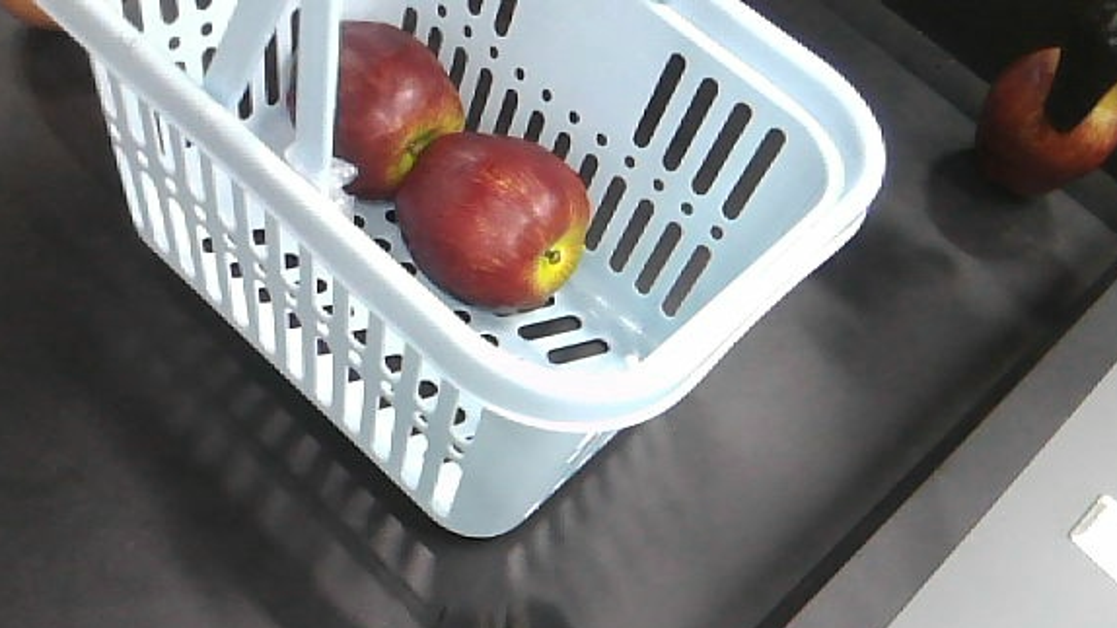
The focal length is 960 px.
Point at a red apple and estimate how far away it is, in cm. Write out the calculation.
Location: (495, 212)
Endpoints: (417, 167), (572, 270)
Apparent size = √((572 − 417)² + (270 − 167)²) = 186 px
True size ≈ 7.5 cm
Distance from the camera = focal length × true size / apparent size = 960 × 7.5 / 186 = 38.7 cm
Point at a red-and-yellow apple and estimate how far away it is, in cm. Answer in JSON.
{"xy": [399, 102], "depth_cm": 39.4}
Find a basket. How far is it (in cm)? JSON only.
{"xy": [724, 150], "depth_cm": 38.5}
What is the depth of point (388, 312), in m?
0.259
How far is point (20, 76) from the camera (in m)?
0.460
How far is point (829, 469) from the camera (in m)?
0.443
